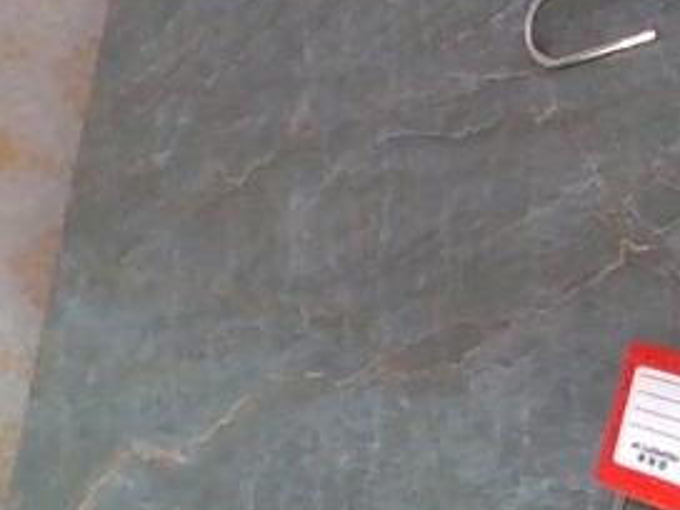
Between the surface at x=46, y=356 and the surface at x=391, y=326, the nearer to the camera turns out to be the surface at x=391, y=326.
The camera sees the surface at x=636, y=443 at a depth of 277mm.
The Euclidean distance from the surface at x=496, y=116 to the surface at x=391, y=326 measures 94mm.
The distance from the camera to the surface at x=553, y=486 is 321mm.
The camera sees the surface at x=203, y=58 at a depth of 567mm.
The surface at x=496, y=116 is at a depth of 379mm.
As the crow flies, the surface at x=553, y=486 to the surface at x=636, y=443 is 52mm.
